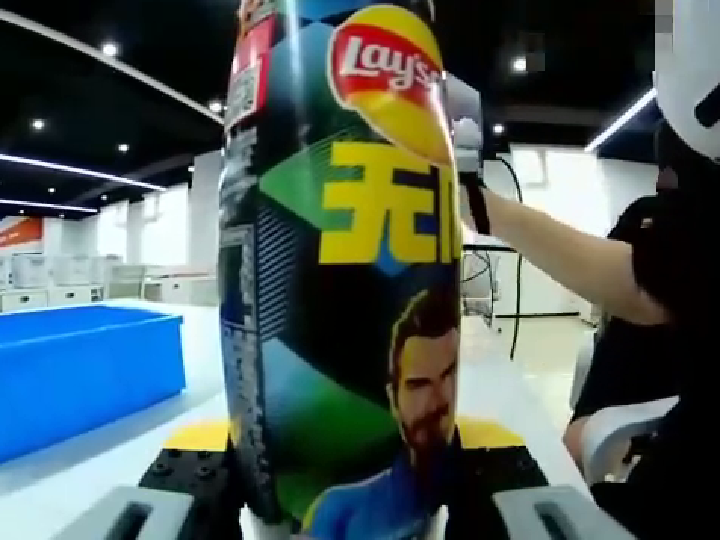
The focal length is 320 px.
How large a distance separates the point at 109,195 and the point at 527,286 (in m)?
7.69

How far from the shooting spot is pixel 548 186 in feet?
13.78

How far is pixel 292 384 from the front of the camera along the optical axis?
0.06m

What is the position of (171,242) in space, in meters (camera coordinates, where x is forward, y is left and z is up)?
(4.858, 3.262, 0.474)

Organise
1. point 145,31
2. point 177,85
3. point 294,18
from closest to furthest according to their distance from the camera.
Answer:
point 294,18 < point 145,31 < point 177,85

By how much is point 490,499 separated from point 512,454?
0.02 m

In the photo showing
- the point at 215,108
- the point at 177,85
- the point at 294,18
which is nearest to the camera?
the point at 294,18

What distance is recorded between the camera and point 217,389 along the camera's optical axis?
0.907ft

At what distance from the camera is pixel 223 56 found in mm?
2395

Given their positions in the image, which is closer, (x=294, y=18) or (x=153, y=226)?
(x=294, y=18)

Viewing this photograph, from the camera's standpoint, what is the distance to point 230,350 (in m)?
0.06

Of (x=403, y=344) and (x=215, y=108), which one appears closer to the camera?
(x=403, y=344)

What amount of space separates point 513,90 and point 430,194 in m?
4.09

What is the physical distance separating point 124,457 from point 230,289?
0.18m

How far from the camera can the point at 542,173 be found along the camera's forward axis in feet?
13.86

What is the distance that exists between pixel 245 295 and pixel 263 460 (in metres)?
0.04

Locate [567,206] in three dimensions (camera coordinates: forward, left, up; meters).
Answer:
(4.119, -3.224, 0.970)

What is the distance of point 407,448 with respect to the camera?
0.06 metres

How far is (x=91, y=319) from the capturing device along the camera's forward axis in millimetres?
277

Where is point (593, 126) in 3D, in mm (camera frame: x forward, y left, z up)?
(3311, -3363, 2028)

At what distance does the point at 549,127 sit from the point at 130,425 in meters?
5.28

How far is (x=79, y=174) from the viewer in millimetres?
3855
